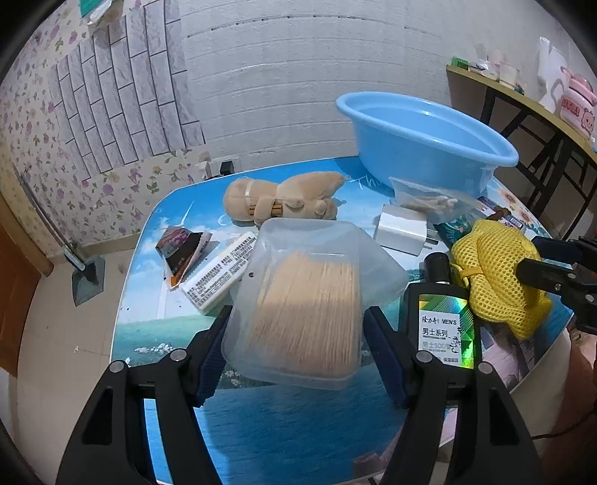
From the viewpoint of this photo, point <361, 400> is 11.8 centimetres away.
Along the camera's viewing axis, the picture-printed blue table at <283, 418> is 11.4 centimetres out.
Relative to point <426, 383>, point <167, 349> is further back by 9.1 centimetres.
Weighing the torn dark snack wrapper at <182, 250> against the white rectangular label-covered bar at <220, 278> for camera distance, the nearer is the white rectangular label-covered bar.
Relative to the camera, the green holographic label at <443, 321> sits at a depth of 12.5 centimetres.
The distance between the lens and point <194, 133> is 65.2 centimetres.
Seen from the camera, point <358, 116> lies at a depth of 19.4 centimetres.
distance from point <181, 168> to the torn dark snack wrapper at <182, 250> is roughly 72.0 centimetres
